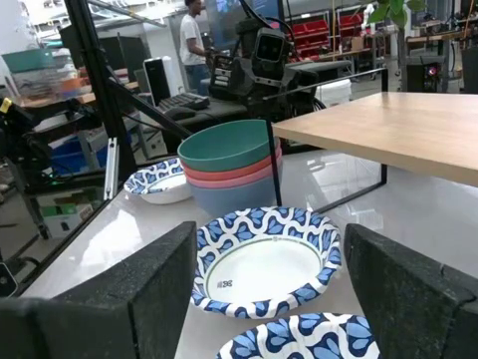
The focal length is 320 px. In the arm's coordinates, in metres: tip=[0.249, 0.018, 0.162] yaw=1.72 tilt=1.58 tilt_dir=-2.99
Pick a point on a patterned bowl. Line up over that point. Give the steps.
Patterned bowl: at (266, 260)
Spot straight below the gripper: below the picture
Error right in the picture ≈ -0.015 m
Error up in the picture ≈ 0.229 m
Picture right, in the arm's axes = (cos(yaw), sin(yaw)) = (cos(1.72), sin(1.72)) = (-0.149, 0.989)
Picture up, in the arm's axes = (-sin(yaw), cos(yaw)) = (-0.989, -0.149)
Move = error right · picture right + error up · picture up = -0.015 · (-0.149, 0.989) + 0.229 · (-0.989, -0.149) = (-0.224, -0.049) m
New position = tip + move = (0.249, 0.018) + (-0.224, -0.049) = (0.025, -0.031) m
Distance to move = √((-0.224)² + (-0.049)²) = 0.229 m
Lined up already (within 0.02 m)? 0.229 ≥ 0.02, so no
